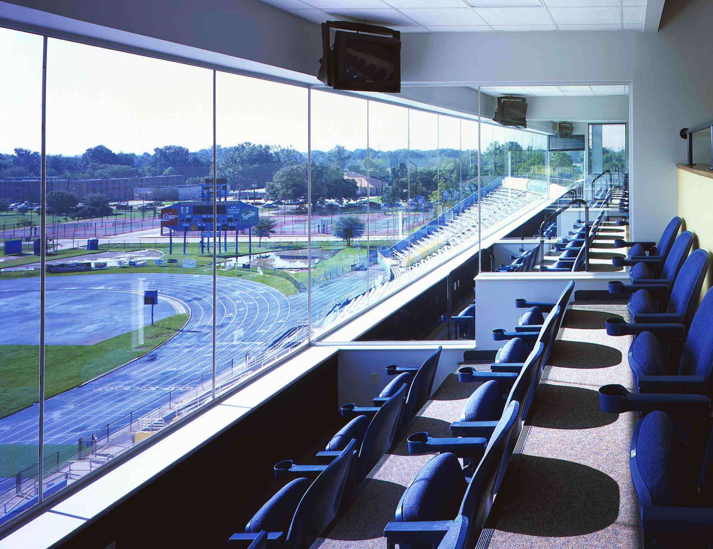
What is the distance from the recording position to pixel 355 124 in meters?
5.79

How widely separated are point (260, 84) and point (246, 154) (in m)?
0.64

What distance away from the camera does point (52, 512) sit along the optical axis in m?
3.13

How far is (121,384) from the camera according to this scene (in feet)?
11.7

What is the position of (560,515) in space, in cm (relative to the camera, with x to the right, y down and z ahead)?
(54, 63, 174)

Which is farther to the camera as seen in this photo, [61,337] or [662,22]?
[662,22]

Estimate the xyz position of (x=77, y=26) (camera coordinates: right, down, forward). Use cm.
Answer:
(-135, -121, 320)

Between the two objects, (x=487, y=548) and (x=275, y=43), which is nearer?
(x=487, y=548)

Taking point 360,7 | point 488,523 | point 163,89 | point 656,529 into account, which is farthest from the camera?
point 360,7

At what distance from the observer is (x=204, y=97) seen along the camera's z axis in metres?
4.29

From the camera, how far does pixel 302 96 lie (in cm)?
547

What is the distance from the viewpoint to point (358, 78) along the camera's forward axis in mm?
5094

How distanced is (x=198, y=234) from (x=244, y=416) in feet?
4.13

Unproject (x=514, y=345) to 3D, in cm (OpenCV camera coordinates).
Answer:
(86, 39, 358)

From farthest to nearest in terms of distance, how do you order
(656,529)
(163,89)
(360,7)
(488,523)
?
(360,7) → (163,89) → (488,523) → (656,529)

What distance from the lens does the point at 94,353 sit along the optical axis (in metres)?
3.37

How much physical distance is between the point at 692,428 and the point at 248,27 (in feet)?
12.0

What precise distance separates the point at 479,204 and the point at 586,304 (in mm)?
1731

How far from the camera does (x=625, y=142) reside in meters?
5.51

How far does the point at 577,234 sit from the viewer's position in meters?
5.70

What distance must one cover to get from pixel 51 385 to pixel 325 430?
2866mm

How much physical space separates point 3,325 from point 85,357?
50 cm

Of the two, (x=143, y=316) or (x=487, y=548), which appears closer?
(x=487, y=548)
